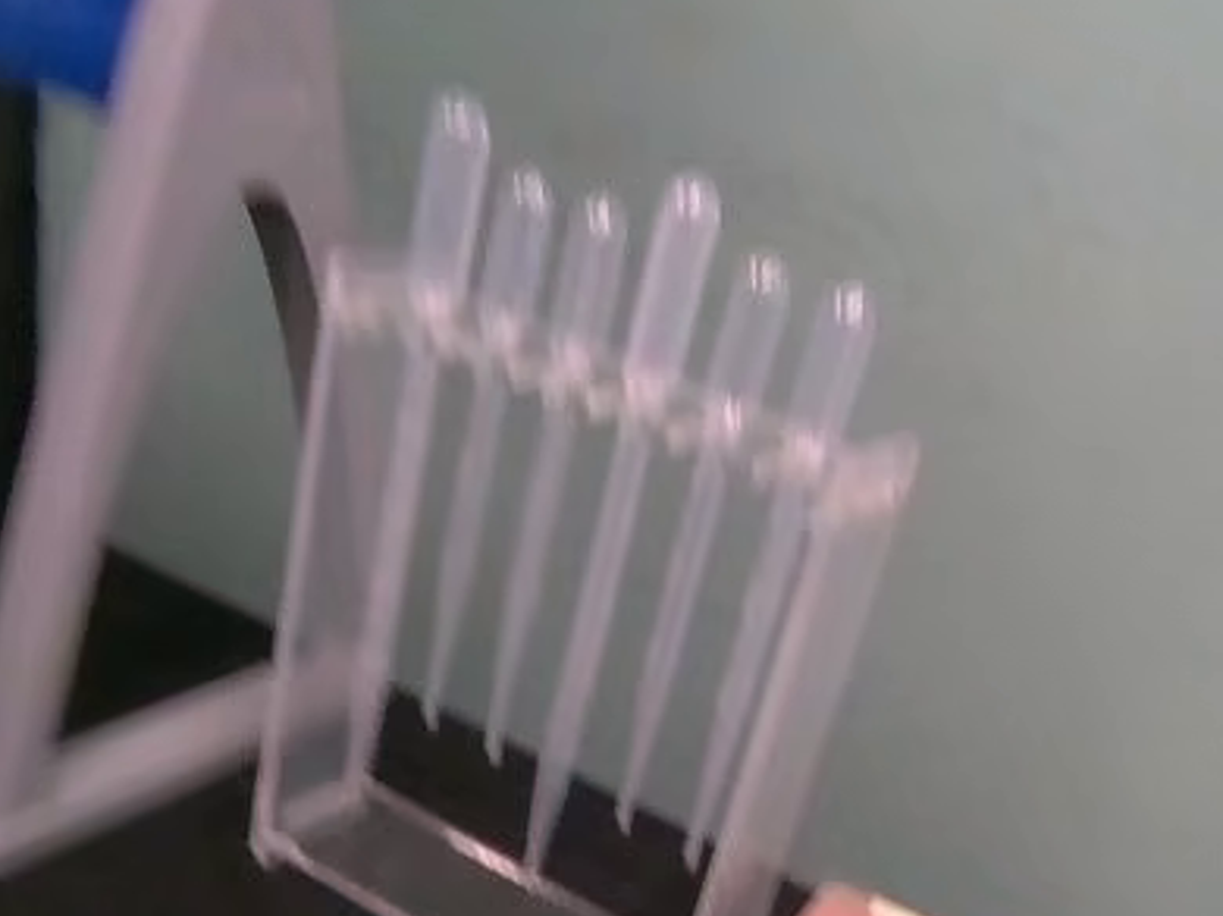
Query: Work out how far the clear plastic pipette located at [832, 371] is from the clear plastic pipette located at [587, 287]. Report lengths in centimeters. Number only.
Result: 7.0
